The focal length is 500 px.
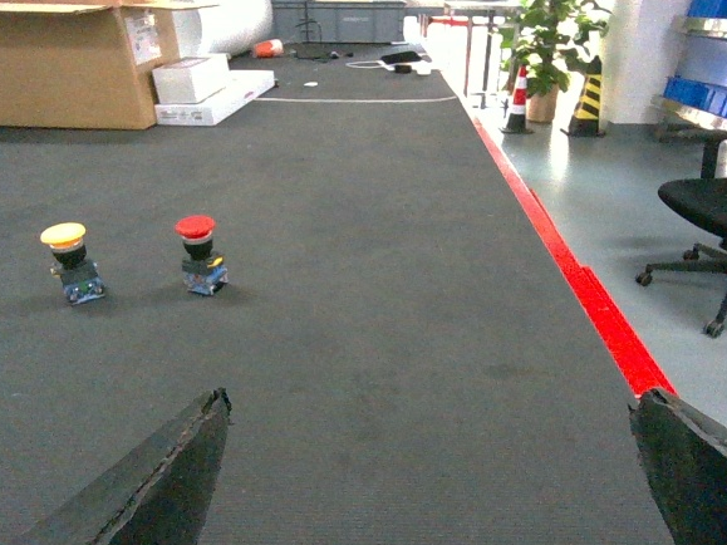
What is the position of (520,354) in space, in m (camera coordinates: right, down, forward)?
(0.144, 0.076, 0.454)

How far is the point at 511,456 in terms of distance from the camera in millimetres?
353

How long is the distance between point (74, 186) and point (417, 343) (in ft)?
2.27

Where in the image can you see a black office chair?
[725,216]

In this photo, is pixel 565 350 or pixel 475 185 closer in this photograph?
pixel 565 350

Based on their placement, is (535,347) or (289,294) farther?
(289,294)

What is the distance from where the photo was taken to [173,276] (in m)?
0.58

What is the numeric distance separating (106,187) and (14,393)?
1.699 feet

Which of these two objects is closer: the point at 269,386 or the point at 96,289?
the point at 269,386

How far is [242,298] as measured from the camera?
0.54 meters

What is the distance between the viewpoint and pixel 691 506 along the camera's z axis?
0.08 meters

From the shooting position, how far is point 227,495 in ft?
1.08

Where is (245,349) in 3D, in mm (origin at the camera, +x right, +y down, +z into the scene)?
(-108, 71, 462)

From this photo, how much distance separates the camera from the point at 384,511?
0.32m

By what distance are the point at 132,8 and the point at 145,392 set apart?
96.6 centimetres

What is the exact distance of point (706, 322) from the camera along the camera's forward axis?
1.82 metres

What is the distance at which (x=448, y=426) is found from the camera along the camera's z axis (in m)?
0.38

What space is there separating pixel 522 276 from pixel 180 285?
0.39m
